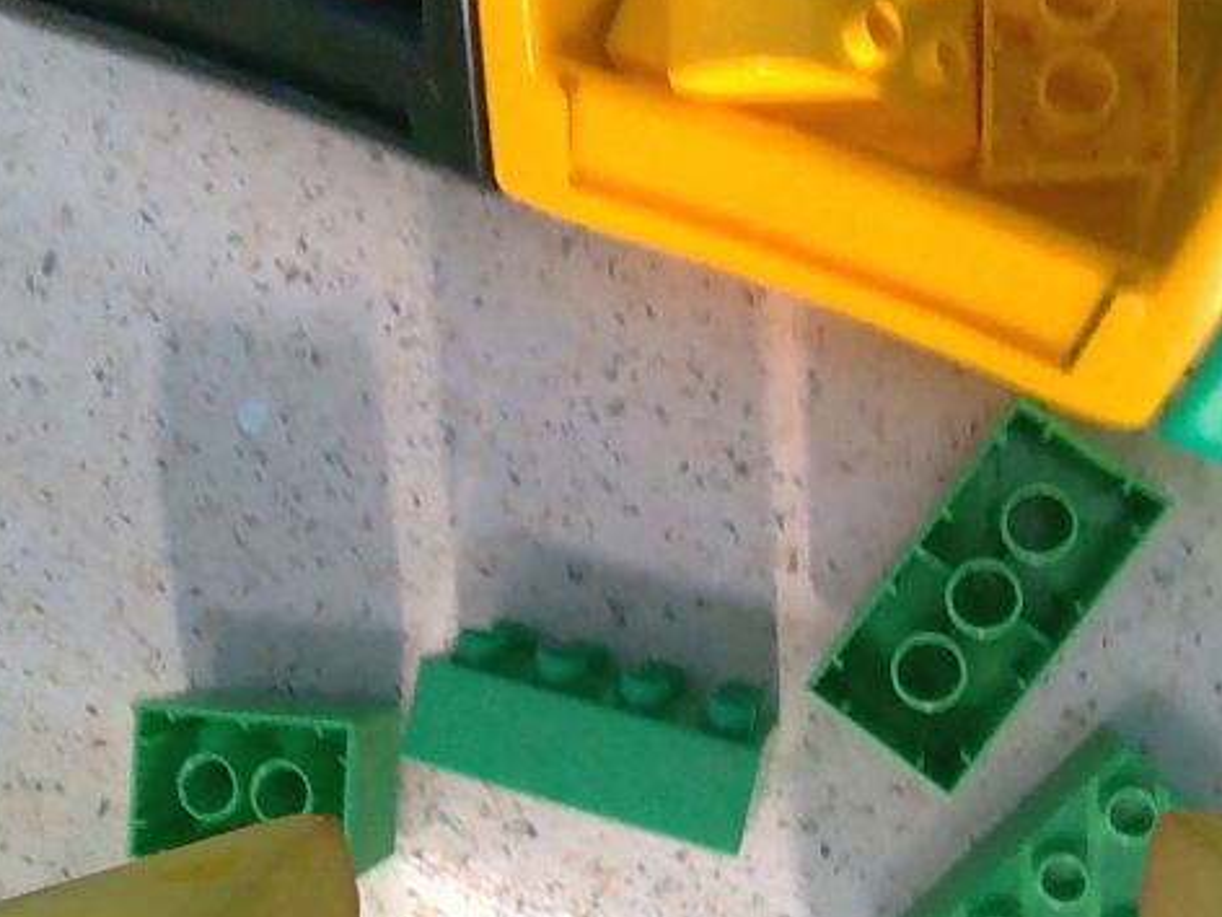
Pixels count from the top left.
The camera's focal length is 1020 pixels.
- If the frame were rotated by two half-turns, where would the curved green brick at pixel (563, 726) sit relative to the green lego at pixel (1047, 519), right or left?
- left
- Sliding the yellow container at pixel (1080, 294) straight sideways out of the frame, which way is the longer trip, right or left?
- left
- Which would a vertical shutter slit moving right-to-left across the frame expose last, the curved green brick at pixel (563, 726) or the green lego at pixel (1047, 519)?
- the curved green brick
